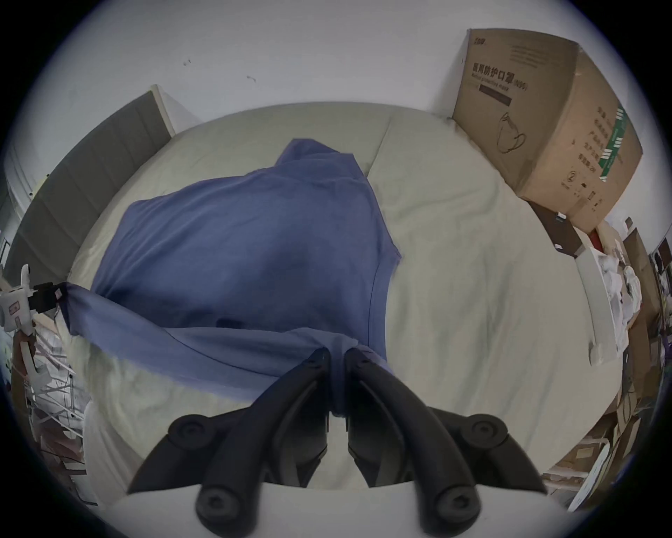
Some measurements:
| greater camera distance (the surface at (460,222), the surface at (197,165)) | The surface at (197,165) |
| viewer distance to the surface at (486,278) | 9 in |
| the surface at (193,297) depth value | 9 in |
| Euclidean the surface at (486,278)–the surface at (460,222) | 4 in |
